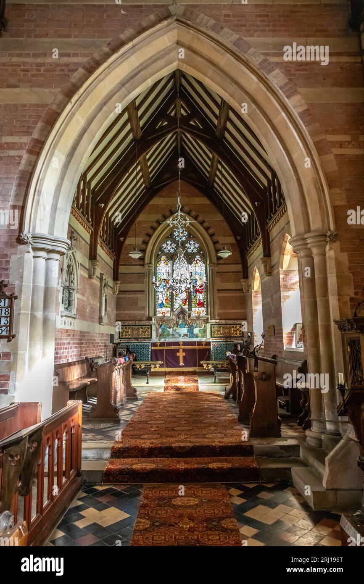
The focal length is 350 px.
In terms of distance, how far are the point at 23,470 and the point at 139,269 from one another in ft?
36.4

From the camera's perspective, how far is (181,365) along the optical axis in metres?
11.5

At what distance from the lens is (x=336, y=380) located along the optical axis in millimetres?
4125

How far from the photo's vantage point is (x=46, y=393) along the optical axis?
4398 mm

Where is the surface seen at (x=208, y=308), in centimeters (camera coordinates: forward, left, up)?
(1302, -100, -61)

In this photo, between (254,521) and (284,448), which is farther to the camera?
(284,448)

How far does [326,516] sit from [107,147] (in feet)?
26.2

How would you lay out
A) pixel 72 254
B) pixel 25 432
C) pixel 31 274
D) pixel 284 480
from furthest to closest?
pixel 72 254 → pixel 31 274 → pixel 284 480 → pixel 25 432

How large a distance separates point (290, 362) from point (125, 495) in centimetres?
470

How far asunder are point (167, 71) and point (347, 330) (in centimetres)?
484

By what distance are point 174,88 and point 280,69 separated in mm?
5054

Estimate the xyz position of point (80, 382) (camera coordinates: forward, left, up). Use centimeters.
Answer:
(705, 206, -184)

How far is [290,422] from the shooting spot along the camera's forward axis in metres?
5.57

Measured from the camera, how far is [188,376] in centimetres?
1059

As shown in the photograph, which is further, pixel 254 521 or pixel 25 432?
pixel 254 521

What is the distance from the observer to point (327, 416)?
409cm

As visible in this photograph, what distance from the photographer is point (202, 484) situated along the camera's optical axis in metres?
3.64

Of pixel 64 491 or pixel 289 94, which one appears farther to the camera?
pixel 289 94

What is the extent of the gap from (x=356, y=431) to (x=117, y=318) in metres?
10.8

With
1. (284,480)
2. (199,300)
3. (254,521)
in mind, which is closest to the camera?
(254,521)

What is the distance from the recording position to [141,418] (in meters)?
5.68

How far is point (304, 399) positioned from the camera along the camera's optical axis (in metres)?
5.42

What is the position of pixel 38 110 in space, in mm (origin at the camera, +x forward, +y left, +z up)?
(4828, 2008, 2536)
